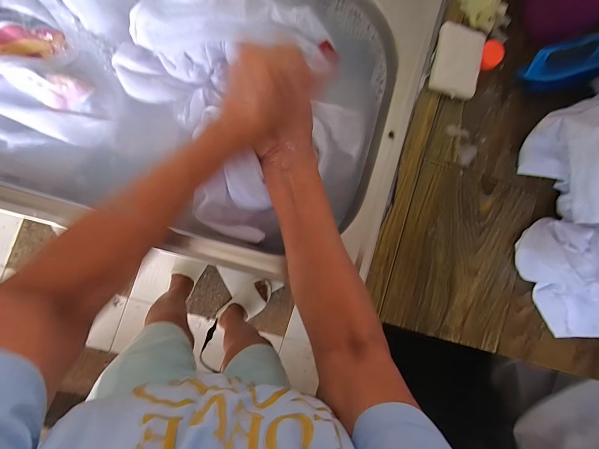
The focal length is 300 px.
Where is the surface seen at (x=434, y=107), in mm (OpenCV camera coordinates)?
(171, -148, 377)

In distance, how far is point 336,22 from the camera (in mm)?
392

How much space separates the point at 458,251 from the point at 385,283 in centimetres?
10.9

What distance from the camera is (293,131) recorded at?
29.6 centimetres

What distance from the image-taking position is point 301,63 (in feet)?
0.85

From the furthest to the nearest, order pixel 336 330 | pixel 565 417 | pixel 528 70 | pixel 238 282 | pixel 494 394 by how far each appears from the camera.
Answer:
pixel 238 282, pixel 494 394, pixel 565 417, pixel 528 70, pixel 336 330

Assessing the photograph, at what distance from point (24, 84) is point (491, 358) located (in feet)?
3.90

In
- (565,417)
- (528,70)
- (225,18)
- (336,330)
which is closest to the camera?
(336,330)

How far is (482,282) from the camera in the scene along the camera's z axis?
1.297 ft

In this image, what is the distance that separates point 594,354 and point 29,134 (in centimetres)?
78.3

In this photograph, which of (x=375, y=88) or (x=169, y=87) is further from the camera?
(x=375, y=88)

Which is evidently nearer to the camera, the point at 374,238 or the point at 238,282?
the point at 374,238

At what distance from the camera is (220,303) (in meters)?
1.14

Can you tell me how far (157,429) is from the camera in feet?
0.61

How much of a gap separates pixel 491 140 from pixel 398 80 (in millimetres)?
147

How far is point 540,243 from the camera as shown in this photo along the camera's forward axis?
376 mm

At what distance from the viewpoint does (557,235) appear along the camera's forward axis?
14.62 inches

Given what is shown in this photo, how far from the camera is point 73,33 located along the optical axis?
0.33 m

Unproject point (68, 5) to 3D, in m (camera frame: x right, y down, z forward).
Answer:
(-0.252, -0.239, 0.324)

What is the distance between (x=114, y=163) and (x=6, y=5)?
0.19 metres

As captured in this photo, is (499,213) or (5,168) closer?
(5,168)

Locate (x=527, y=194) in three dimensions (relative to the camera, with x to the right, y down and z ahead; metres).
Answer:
(0.310, -0.040, 0.404)

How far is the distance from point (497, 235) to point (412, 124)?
0.19m
